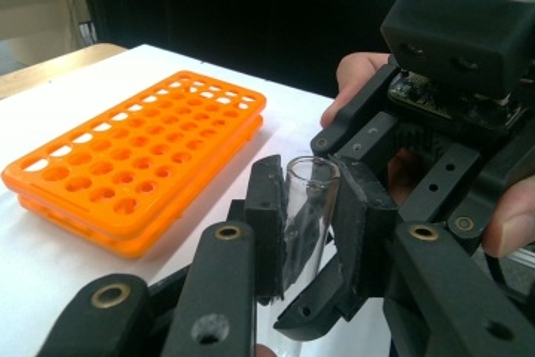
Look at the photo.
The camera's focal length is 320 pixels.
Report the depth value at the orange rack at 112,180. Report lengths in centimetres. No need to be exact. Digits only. 25
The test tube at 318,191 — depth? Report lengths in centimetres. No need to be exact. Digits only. 8
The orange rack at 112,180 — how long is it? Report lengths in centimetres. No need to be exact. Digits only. 23
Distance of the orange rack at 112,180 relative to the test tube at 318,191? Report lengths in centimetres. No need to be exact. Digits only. 21
